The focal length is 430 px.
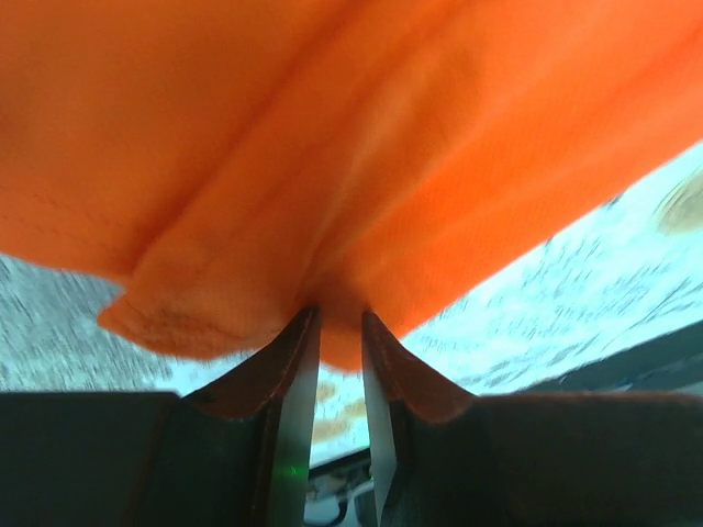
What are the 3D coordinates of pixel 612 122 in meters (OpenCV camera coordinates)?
(0.068, -0.037, 0.107)

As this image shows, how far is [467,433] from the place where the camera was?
1.47 inches

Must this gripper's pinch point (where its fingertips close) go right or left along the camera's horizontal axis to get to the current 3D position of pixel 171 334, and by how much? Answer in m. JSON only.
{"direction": "left", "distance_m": 0.057}

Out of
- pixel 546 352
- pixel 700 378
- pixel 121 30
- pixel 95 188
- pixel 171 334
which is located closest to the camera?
pixel 121 30

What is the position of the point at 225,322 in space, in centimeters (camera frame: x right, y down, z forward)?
(-4.0, 1.9, 14.7)

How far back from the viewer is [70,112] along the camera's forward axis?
85 mm

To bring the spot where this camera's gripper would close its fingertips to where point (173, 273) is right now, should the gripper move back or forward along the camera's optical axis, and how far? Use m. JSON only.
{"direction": "back", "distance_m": 0.027}

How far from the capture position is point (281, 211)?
113 millimetres

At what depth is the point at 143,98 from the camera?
8.6 centimetres

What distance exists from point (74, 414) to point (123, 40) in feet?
0.23

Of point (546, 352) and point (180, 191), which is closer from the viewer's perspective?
point (180, 191)

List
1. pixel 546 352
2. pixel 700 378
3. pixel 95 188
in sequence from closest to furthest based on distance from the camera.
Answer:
pixel 95 188
pixel 546 352
pixel 700 378

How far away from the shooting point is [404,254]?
0.443 feet

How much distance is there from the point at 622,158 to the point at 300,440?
0.11 metres

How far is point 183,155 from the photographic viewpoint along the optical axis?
98 mm

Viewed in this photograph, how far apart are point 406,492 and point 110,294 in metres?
0.11

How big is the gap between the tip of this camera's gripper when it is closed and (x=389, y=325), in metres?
0.02

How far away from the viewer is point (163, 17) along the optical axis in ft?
0.25

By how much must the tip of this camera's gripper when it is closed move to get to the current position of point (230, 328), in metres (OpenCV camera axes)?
(-0.038, 0.003, 0.001)

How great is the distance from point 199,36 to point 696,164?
0.14m

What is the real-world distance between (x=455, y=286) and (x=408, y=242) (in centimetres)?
3.4

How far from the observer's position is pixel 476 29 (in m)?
0.09

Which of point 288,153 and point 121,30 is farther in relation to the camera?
point 288,153

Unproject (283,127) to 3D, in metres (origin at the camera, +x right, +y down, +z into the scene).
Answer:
(-0.013, -0.031, 0.096)

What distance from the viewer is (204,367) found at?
0.17 meters

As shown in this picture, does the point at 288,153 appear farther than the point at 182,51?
Yes

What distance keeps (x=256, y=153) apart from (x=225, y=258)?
0.116 ft
